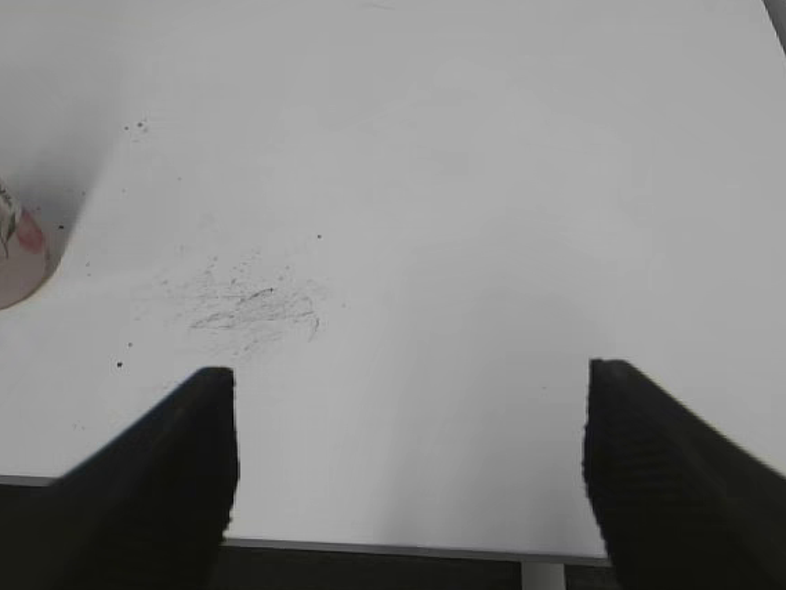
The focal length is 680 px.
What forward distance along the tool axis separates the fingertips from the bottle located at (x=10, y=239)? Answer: 25 cm
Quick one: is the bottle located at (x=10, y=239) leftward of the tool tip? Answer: yep
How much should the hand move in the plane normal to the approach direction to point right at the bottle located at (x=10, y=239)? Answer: 21 cm left, 6 cm down
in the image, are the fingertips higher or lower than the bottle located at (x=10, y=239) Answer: lower
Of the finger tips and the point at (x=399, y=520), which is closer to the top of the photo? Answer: the finger tips
